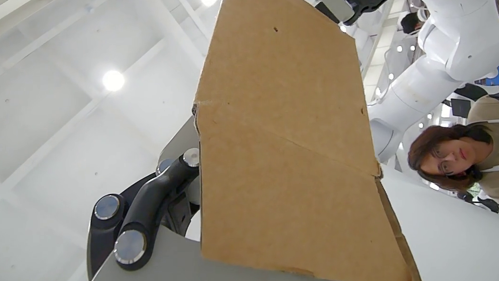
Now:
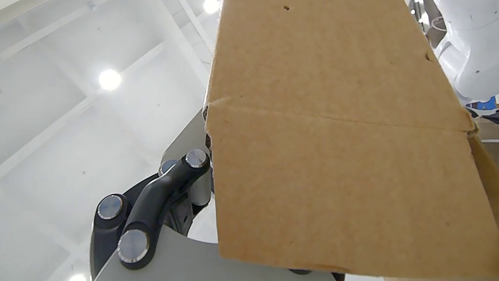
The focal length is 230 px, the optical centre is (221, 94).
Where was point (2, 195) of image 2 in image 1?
[18, 200]
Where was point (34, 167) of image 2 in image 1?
[47, 171]
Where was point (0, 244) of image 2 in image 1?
[20, 248]
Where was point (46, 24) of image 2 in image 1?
[46, 31]
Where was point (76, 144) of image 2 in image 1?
[86, 146]
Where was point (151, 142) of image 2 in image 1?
[159, 140]
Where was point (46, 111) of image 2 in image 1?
[54, 116]
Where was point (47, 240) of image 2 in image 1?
[65, 241]
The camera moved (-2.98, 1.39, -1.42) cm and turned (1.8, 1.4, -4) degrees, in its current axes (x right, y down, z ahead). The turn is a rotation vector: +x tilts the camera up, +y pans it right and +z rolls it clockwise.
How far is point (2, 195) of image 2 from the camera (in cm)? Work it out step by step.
Match in image 1: (18, 200)
Lens distortion: too large to triangulate
Depth: about 376.5 cm
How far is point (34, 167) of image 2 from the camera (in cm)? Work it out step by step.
Match in image 1: (47, 171)
Lens distortion: small
With the camera's turn undone = (47, 171) rotated by (-1.8, -1.4, 4) degrees = (31, 168)
Parallax in x = 31 - 34 = -3 px, too small to triangulate
Depth: about 397.3 cm
